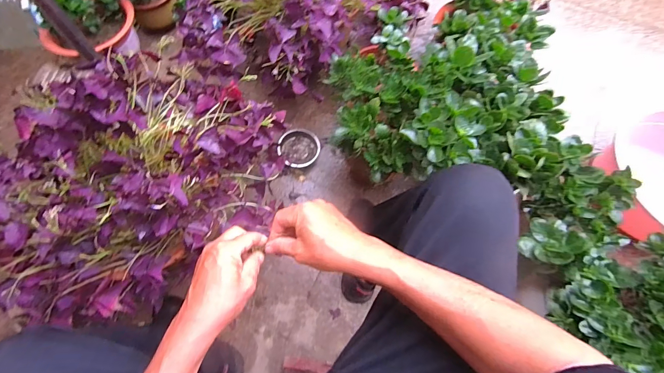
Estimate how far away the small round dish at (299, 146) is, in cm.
101.7
